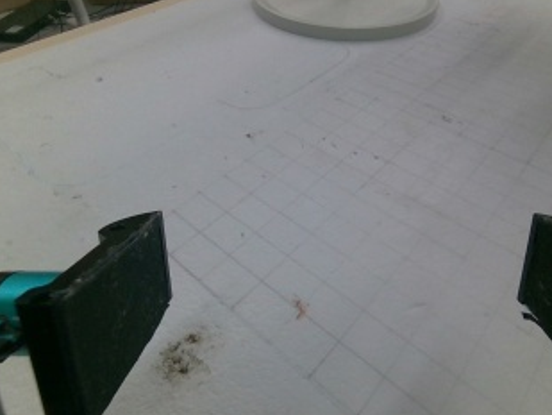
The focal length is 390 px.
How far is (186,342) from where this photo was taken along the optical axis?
0.173 metres

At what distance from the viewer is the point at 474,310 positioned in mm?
175

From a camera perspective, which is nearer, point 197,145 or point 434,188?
point 434,188

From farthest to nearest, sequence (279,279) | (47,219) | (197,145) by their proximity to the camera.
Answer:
(197,145) > (47,219) > (279,279)

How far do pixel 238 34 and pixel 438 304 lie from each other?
0.324 m

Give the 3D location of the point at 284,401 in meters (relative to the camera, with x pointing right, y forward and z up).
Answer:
(0.004, 0.154, -0.077)

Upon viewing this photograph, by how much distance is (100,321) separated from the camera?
0.216ft

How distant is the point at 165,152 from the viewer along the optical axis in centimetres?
26.6

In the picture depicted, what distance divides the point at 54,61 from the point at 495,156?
0.375 m

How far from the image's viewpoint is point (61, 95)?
321 mm

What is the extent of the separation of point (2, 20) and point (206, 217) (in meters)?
2.224

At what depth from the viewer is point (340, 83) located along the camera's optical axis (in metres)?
0.319

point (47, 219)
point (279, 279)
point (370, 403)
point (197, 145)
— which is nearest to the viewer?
point (370, 403)

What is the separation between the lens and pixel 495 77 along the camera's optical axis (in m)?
0.318

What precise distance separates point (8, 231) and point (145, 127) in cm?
10.8

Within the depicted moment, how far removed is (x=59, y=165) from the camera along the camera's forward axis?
261 mm

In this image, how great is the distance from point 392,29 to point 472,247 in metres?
0.259

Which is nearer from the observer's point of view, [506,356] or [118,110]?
[506,356]

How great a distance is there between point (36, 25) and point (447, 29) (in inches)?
79.83

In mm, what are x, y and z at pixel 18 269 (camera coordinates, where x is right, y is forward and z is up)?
(-130, 206, -31)

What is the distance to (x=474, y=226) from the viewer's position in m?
0.209

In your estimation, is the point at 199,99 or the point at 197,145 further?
the point at 199,99

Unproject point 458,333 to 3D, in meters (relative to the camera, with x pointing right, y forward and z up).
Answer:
(0.082, 0.168, -0.057)
